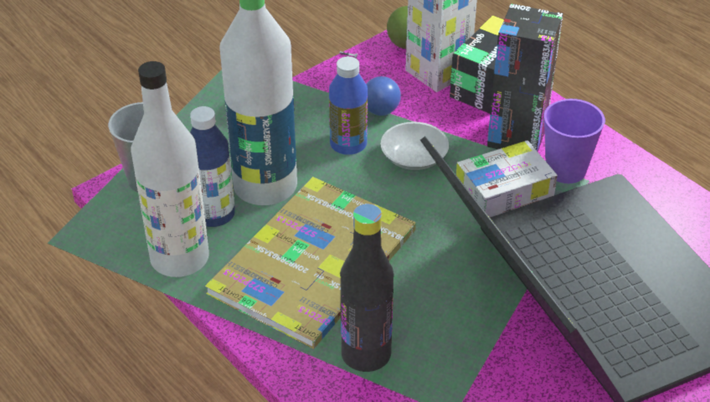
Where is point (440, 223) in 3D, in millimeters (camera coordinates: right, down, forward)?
(114, 29, 1575)

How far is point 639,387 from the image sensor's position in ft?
4.48

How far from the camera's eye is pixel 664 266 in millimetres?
1501

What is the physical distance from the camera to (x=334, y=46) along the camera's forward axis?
9.948ft

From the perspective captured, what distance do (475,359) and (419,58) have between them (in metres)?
0.54

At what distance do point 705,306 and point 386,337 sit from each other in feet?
1.32

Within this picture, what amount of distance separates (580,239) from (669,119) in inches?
54.56

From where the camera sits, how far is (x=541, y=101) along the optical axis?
1.60 metres

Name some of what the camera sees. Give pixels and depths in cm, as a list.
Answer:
- book (301, 262): 150.3 cm
- laptop (608, 281): 148.3 cm

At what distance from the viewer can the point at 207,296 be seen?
1481 millimetres

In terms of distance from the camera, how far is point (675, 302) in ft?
4.78

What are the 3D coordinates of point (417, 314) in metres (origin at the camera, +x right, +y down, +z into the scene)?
(0.077, 0.140, 1.460)

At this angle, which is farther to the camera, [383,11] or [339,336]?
[383,11]

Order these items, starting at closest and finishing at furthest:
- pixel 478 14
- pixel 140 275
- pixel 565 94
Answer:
pixel 140 275, pixel 565 94, pixel 478 14

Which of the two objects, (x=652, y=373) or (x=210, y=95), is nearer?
(x=652, y=373)

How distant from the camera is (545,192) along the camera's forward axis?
1591 mm

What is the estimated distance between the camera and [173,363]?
2293mm

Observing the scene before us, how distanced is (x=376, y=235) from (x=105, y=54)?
1905mm
